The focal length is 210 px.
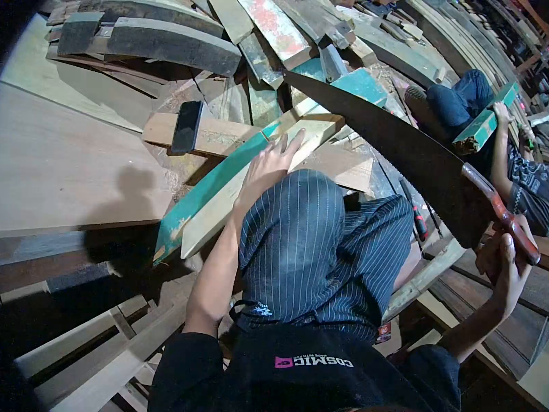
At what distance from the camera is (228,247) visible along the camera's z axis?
330mm

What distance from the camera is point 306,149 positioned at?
1.163 ft

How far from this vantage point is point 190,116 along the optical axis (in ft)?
1.859

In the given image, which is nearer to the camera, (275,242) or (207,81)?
(275,242)

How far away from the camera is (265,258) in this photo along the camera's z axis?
0.296 meters

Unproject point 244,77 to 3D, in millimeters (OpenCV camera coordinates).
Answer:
(-129, -487, 695)

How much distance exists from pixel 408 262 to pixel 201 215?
62.1 cm

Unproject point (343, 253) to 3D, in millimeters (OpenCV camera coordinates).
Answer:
(168, 117, 494)

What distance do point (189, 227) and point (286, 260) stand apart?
30.0 cm

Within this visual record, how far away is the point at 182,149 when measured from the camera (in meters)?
0.567

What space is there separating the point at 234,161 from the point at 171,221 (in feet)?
0.814

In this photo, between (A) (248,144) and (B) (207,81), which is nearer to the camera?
(A) (248,144)

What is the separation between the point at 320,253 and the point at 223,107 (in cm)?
64.4

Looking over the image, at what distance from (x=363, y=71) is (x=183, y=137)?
1.699 feet

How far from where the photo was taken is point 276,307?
1.111 ft

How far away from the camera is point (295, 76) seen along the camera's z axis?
0.384 meters

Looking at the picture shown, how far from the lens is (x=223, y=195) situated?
0.464m

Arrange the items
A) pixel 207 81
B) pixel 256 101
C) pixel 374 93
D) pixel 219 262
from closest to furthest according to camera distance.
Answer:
pixel 219 262 → pixel 374 93 → pixel 256 101 → pixel 207 81

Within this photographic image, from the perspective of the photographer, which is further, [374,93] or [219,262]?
[374,93]

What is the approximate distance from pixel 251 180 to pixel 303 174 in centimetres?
10.0

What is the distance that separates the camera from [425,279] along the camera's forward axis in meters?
0.502

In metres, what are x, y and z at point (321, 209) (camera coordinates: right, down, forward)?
(0.056, 0.004, 0.247)

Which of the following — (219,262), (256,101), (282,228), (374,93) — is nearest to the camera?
(282,228)
